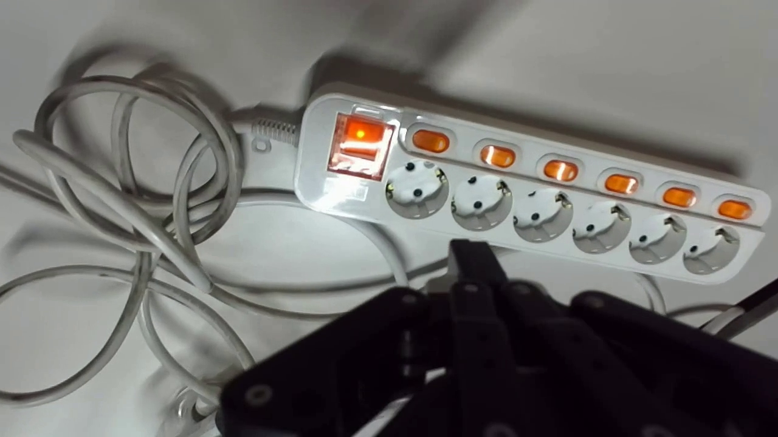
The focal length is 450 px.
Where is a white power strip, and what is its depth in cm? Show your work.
Location: (409, 164)
Endpoints: (518, 249), (543, 131)
Span in pixels = sqrt((543 - 518)^2 + (249 - 131)^2) = 121 px
True span ≈ 7.9 cm
Distance from the camera = focal length * true span / span in pixels = 450 * 7.9 / 121 = 29.4 cm
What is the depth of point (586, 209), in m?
0.29
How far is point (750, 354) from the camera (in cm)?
10.0
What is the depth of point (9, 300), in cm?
33.4
